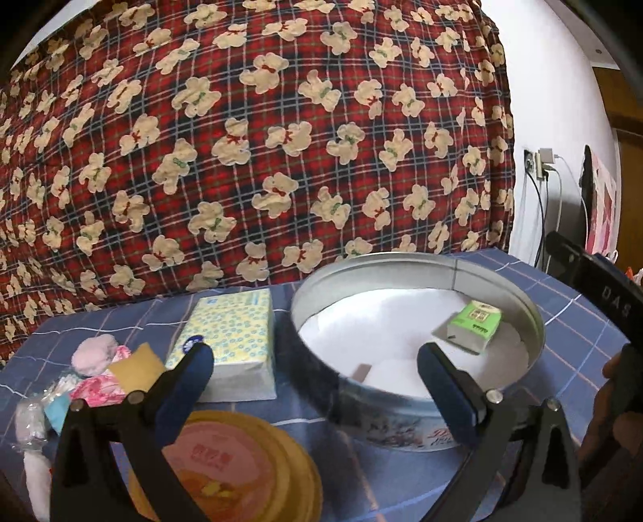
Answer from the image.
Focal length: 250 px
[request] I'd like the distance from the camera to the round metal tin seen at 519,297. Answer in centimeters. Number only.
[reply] 21.1
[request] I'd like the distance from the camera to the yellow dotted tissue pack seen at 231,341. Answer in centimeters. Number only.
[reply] 19.8
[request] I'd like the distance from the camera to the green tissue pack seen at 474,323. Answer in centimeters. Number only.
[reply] 21.8
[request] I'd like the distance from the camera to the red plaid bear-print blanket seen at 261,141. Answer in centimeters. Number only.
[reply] 33.1
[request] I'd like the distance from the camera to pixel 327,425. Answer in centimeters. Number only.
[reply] 17.2
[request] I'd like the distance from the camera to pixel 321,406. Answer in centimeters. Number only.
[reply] 18.2
